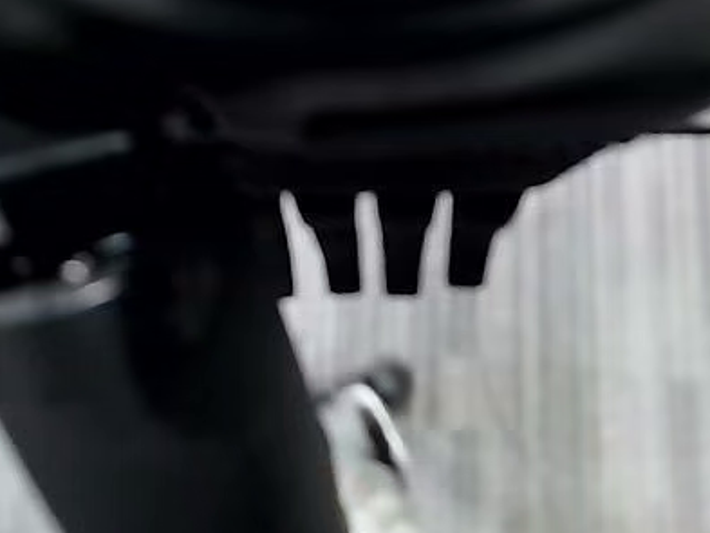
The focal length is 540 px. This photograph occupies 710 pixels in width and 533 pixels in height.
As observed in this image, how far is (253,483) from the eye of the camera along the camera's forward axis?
2.88 inches

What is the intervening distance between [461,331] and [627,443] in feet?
0.787

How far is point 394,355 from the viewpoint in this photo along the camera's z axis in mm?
644

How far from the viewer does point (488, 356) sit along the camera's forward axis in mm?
642

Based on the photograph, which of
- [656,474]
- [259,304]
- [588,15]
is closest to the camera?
[588,15]

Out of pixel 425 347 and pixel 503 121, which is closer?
pixel 503 121

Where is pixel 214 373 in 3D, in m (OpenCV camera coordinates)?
(-0.017, 0.013, 0.067)

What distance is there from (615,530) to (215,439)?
672mm

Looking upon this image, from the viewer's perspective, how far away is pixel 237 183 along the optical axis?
72mm

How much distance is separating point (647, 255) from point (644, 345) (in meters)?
0.115

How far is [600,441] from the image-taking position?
0.614 m

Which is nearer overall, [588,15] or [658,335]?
[588,15]

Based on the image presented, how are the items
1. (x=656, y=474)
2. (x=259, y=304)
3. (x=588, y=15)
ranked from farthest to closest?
(x=656, y=474), (x=259, y=304), (x=588, y=15)

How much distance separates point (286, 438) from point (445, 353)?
0.585 meters

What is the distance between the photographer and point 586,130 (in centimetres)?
5.9

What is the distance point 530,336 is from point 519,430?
0.114m

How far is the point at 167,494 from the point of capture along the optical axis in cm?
6.9

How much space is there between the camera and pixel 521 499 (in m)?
0.599

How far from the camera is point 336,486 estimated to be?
9.2 cm

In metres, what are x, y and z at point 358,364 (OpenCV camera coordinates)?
(0.005, 0.117, 0.643)

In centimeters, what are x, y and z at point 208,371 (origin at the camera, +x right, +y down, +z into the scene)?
(-1.7, 1.3, 6.6)

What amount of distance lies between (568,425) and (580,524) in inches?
4.44

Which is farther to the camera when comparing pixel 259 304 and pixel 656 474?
pixel 656 474
